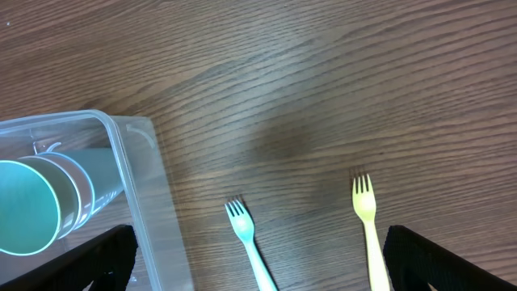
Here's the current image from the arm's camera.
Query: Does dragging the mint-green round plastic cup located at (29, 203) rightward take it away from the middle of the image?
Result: No.
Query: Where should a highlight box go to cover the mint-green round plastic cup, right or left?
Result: Left.
